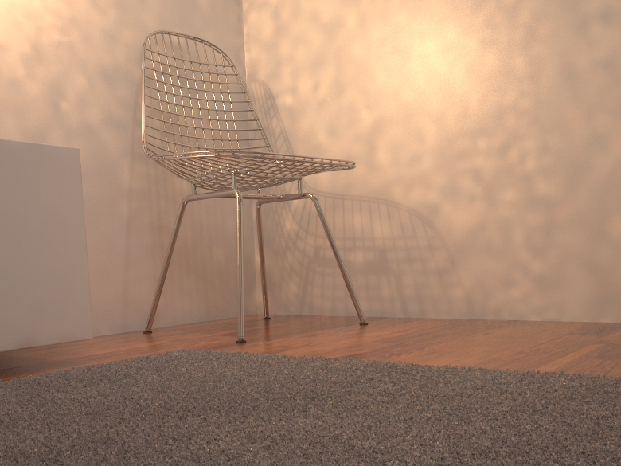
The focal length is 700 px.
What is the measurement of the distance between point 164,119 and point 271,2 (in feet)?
1.93

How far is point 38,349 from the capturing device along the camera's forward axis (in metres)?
1.76

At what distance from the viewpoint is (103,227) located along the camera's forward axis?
206cm

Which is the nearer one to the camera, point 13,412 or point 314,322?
point 13,412

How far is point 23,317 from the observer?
1351 millimetres

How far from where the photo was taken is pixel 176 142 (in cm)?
214

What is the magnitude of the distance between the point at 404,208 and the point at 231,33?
0.89m

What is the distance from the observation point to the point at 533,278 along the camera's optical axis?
6.42 ft

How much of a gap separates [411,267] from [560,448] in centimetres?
157

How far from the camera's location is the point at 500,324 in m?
1.89

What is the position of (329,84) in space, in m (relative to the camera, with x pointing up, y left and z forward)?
(0.48, -0.06, 2.38)

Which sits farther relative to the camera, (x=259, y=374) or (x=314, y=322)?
(x=314, y=322)

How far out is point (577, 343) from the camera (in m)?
1.45

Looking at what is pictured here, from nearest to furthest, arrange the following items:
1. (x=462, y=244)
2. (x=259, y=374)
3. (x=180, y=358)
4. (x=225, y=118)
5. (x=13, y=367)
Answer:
1. (x=259, y=374)
2. (x=180, y=358)
3. (x=13, y=367)
4. (x=462, y=244)
5. (x=225, y=118)

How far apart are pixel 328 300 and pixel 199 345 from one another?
76cm

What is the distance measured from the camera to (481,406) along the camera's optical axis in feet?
2.67

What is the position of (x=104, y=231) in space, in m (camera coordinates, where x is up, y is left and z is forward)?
(0.00, 0.59, 2.06)

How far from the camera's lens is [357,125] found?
2314mm

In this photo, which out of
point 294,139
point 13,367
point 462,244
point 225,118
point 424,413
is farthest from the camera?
point 294,139

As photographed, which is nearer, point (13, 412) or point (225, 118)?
point (13, 412)

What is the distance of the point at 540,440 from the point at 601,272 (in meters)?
1.31

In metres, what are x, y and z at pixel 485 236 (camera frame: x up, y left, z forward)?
(-0.01, -0.51, 2.04)

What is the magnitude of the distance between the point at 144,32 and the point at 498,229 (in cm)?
121
